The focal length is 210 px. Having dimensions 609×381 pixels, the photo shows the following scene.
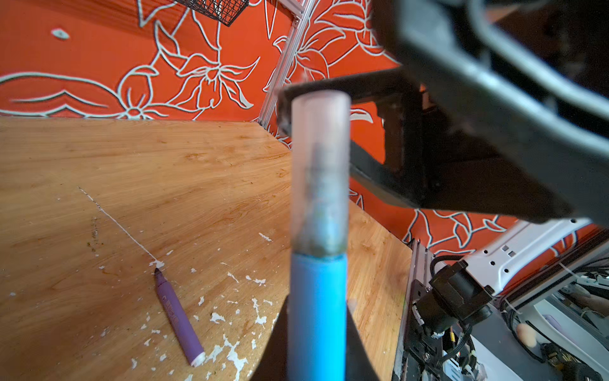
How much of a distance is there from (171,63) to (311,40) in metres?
0.468

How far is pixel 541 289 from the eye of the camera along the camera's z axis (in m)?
0.583

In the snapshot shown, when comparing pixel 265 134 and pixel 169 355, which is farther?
pixel 265 134

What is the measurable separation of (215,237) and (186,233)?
0.146 feet

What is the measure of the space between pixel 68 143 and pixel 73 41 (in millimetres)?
179

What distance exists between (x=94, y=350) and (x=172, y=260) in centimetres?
10.9

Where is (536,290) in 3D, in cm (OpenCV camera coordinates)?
(62.2, 27.6, 58.7)

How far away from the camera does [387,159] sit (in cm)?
11.3

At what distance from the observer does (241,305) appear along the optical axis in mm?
303

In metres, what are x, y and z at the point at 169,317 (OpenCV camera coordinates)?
(-0.164, 0.147, 0.249)

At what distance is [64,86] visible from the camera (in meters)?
0.411

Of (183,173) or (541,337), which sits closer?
(183,173)

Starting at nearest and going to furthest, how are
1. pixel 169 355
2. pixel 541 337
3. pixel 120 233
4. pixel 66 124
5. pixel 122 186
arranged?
1. pixel 169 355
2. pixel 120 233
3. pixel 122 186
4. pixel 66 124
5. pixel 541 337

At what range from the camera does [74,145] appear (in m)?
0.374

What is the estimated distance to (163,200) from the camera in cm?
37.4

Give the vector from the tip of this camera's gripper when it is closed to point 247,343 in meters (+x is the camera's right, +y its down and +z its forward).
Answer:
(-0.078, 0.139, 0.177)

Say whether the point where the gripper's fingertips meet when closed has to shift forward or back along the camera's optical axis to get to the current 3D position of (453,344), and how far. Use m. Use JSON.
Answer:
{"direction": "back", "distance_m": 0.021}

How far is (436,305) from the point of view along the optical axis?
39.7 cm

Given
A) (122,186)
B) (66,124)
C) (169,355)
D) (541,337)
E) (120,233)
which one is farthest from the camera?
(541,337)

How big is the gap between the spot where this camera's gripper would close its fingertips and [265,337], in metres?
0.245

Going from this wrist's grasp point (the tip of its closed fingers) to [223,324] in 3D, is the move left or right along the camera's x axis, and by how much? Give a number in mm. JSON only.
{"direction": "left", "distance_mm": 110}

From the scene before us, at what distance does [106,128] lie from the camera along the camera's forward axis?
1.445 ft

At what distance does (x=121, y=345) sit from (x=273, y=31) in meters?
0.811

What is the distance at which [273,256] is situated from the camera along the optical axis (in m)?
0.393

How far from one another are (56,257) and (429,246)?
848mm

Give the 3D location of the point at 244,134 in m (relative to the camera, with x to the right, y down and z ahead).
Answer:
(-0.221, -0.154, 0.722)

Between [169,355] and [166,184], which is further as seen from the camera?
[166,184]
